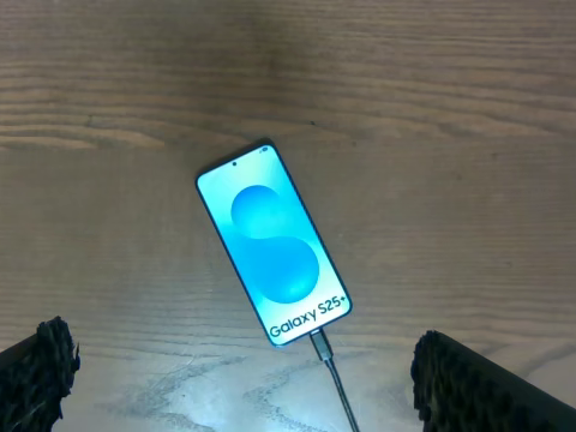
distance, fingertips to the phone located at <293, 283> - 23.0 cm.
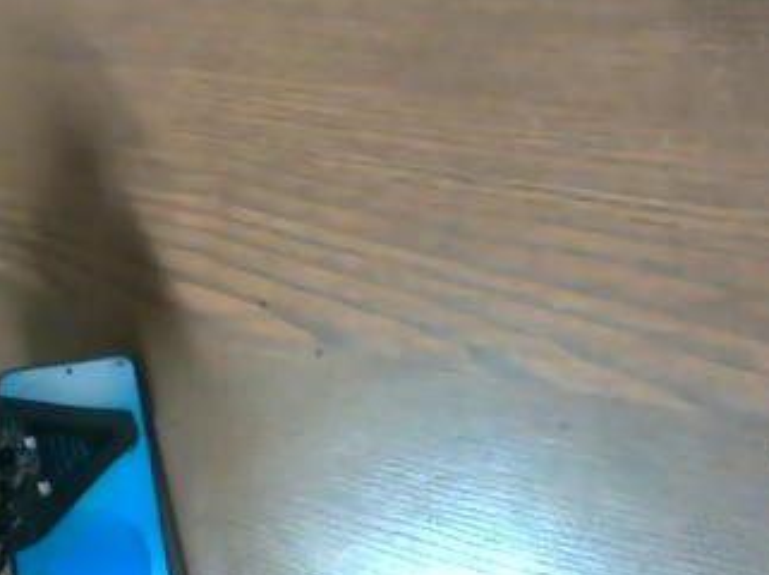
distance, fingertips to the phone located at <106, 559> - 32.3 cm.
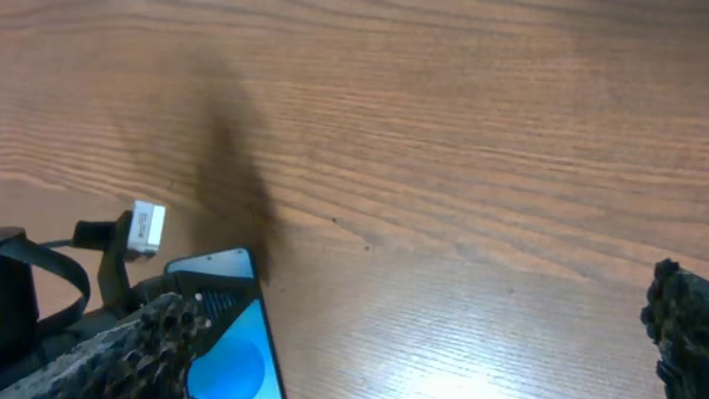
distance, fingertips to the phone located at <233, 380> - 31.8 cm.
